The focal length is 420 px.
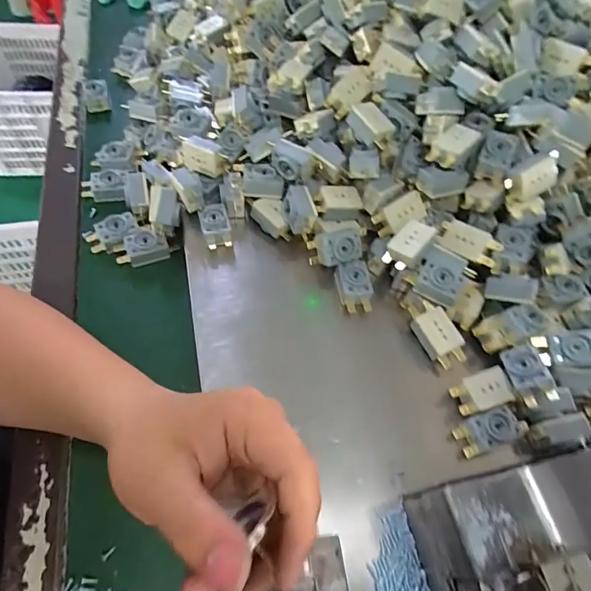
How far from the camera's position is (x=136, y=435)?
0.203 meters

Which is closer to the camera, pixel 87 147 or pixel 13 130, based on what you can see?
pixel 87 147

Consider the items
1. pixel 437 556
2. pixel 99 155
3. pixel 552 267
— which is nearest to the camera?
pixel 437 556

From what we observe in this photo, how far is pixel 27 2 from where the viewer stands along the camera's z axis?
1988 millimetres

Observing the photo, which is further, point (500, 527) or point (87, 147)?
point (87, 147)

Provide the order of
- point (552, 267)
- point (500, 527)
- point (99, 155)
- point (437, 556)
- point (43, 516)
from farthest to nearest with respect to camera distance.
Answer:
point (99, 155)
point (552, 267)
point (43, 516)
point (437, 556)
point (500, 527)

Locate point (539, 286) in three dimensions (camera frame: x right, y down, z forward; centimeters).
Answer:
(20.8, -0.8, 36.1)

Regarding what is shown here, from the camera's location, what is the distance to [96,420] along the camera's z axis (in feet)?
0.736

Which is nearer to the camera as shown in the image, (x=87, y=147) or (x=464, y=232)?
(x=464, y=232)

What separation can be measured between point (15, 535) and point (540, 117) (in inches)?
20.52

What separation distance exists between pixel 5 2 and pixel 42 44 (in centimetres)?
97.4

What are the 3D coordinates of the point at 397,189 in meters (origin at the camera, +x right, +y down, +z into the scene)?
(0.096, -0.100, 0.398)

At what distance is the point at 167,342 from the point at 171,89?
11.30 inches

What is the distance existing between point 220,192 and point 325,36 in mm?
200

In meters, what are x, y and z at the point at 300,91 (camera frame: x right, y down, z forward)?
(0.005, -0.201, 0.417)

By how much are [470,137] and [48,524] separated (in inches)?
17.46

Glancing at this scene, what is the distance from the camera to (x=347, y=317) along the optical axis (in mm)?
391

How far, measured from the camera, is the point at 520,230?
0.366 meters

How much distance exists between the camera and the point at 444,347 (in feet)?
1.158

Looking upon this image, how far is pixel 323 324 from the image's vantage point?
1.266ft

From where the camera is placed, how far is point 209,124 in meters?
0.434

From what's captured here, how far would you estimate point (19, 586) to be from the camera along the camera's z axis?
272 millimetres

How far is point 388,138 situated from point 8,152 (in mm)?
1499
